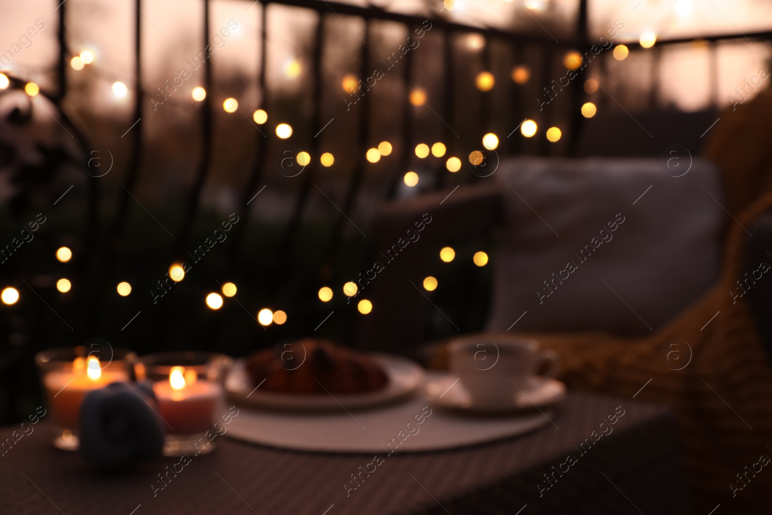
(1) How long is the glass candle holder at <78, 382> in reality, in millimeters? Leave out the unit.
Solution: 113
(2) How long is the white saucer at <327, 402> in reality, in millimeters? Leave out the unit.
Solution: 211
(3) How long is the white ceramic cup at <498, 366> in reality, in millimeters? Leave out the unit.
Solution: 116
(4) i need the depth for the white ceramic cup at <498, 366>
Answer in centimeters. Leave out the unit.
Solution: 114.7
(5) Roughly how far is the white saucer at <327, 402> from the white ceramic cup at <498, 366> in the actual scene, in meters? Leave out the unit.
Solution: 0.185
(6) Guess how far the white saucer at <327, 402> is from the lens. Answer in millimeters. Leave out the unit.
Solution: 1140
